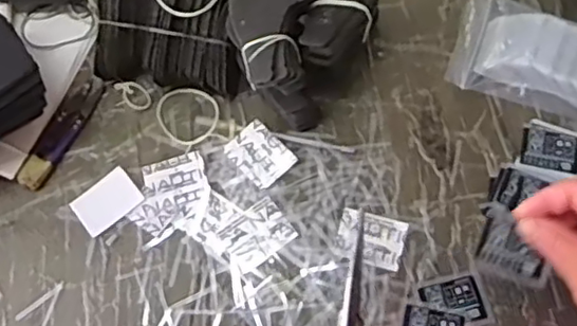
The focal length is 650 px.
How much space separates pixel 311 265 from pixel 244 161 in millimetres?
95

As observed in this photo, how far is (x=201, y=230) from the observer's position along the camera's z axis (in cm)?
47.7

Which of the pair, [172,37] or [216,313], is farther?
[172,37]

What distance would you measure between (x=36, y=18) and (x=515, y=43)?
0.399 metres

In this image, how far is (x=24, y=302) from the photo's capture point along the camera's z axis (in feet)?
1.535

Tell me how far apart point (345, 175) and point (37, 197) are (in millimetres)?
239

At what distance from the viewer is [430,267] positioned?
1.494 feet

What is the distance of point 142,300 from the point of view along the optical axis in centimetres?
46.1

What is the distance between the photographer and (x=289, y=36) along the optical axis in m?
0.464

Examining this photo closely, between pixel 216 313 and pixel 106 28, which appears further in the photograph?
pixel 106 28

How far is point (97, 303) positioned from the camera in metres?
0.464

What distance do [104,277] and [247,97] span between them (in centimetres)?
17.7

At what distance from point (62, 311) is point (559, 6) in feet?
1.501

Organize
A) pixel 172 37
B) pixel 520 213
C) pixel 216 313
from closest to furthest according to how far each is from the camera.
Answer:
pixel 520 213 < pixel 216 313 < pixel 172 37

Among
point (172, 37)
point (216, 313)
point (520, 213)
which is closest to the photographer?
point (520, 213)

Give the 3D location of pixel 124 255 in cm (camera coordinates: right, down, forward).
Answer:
(-12.1, 6.8, 47.6)

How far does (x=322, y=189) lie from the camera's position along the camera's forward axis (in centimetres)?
48.7

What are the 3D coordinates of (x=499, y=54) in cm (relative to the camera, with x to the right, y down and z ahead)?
(16.3, -8.4, 50.1)

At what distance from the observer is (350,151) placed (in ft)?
1.629

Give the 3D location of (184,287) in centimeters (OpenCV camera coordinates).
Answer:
(-7.5, 8.9, 46.4)

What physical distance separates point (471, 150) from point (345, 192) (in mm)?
102

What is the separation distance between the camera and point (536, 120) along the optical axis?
1.587ft
